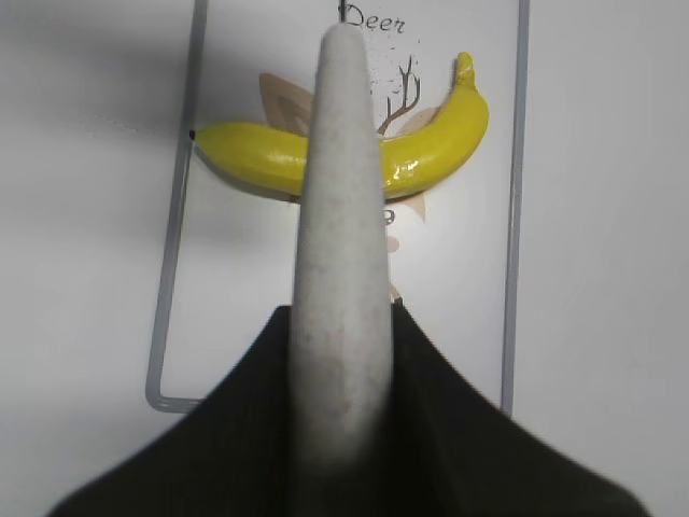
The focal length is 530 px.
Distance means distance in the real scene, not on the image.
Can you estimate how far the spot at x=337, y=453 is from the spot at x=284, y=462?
1.1 cm.
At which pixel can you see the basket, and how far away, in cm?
Not found.
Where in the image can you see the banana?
x=431, y=156
